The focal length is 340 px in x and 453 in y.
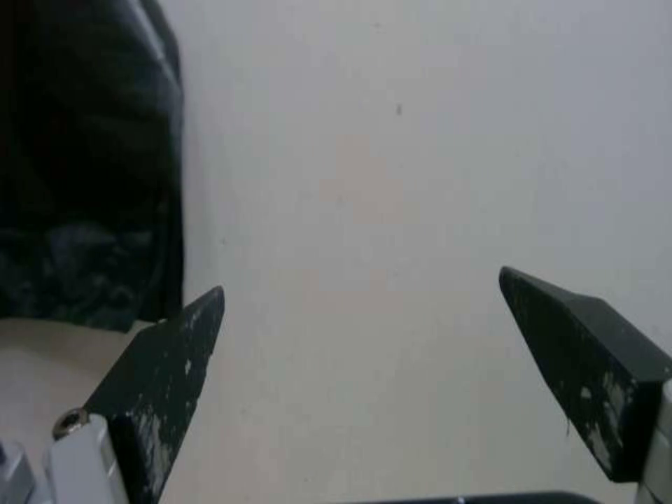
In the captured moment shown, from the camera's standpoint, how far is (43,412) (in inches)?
17.34

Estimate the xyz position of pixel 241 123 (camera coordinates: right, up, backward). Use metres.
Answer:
(-0.116, 0.118, -0.412)

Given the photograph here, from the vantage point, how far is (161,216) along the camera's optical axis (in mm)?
346

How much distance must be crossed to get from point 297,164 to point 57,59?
0.247 meters

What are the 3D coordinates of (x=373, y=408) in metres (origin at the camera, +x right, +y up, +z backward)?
(0.055, -0.177, -0.512)

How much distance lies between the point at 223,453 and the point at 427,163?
0.421m

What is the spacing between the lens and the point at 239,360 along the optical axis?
0.468 metres

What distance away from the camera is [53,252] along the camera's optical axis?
0.348m

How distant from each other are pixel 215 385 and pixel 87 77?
0.311 metres

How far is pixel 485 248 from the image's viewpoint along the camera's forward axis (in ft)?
1.614

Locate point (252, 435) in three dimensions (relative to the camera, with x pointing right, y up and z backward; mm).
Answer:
(-123, -199, -491)

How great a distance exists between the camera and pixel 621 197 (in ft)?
1.672

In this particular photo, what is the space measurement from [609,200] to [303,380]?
50.1 cm

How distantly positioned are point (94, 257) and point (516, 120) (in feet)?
1.740

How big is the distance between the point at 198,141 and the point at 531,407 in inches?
23.18

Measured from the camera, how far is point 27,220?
34.4 cm

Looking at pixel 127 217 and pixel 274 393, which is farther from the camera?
pixel 274 393

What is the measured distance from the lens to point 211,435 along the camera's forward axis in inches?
18.94

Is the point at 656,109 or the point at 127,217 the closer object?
the point at 127,217

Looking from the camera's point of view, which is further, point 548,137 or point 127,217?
point 548,137

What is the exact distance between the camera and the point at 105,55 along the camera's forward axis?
0.318 m
